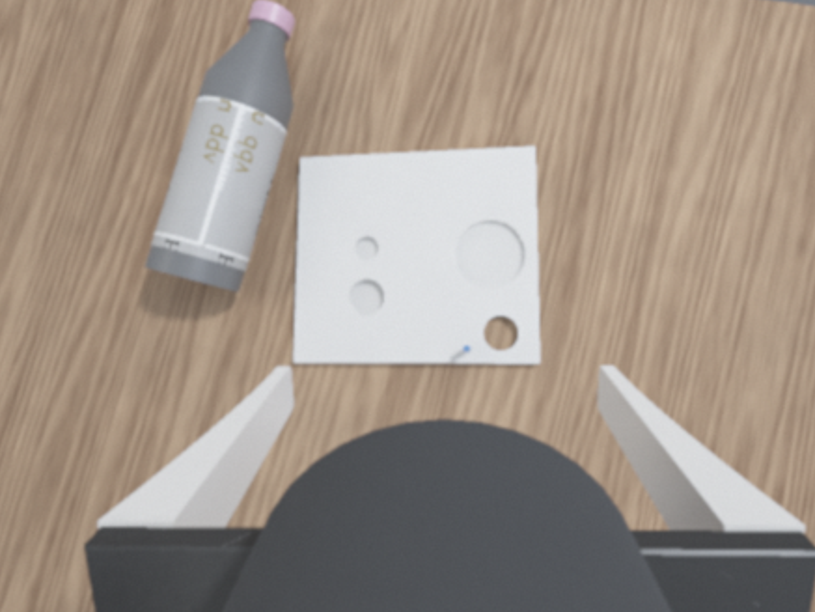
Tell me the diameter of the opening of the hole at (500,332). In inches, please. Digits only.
1

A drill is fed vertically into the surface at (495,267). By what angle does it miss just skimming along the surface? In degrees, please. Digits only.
90

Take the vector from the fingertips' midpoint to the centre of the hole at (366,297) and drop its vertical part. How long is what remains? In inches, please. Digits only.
4

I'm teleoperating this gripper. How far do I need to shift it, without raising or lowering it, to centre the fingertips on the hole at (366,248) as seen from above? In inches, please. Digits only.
5

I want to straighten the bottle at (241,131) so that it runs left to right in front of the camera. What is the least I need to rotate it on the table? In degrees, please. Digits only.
75

